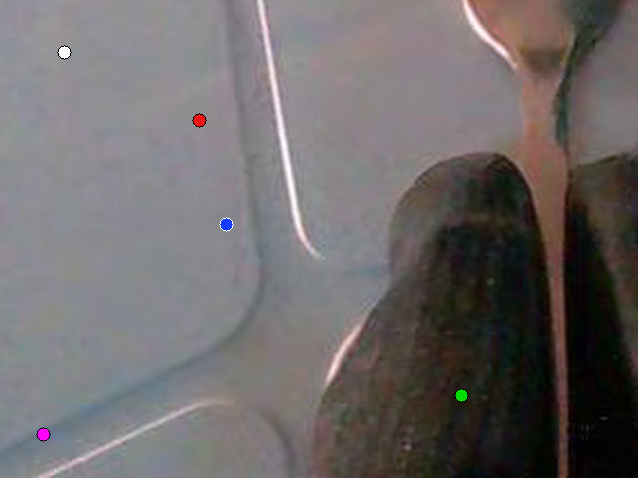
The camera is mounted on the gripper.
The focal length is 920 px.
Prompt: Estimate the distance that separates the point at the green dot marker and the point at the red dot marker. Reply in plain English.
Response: approx 7.2 centimeters

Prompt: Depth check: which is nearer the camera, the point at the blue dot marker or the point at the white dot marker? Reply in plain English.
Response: The point at the blue dot marker is nearer.

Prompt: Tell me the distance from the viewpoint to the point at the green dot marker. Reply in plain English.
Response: The point at the green dot marker sits about 6.3 centimeters away.

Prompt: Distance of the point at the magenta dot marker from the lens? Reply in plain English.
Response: Close to 11.2 centimeters.

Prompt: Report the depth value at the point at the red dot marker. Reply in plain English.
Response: About 12.4 centimeters.

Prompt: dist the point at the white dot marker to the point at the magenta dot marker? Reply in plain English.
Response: Just about 5.5 centimeters.

